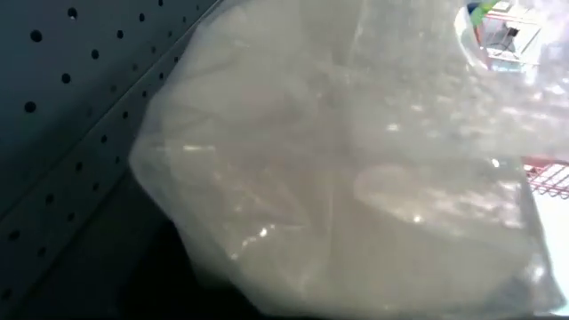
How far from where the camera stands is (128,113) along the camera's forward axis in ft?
0.73

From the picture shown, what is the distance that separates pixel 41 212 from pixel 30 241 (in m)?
0.02

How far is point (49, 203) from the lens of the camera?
6.99 inches

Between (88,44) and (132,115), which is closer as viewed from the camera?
(88,44)

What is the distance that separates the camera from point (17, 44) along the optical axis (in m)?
0.14

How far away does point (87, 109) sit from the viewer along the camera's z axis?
18.9 centimetres

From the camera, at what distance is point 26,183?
0.16 metres

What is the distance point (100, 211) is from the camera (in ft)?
0.70

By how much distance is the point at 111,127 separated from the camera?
21.0 cm

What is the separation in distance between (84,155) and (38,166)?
0.093 ft

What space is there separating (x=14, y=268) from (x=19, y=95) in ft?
0.32

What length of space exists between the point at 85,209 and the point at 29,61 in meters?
0.10

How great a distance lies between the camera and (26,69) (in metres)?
0.15

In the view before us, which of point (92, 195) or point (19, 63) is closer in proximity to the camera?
point (19, 63)

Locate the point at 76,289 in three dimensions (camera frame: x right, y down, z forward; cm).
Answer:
(-13.1, 8.1, 18.4)

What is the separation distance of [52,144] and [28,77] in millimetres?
39

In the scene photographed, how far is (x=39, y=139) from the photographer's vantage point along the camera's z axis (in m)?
0.16

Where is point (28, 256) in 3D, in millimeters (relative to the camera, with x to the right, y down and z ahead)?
(-150, 56, 171)

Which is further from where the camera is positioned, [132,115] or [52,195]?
[132,115]

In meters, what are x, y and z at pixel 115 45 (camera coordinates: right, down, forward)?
(-0.114, -0.078, 0.198)

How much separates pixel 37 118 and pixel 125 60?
7.3 centimetres
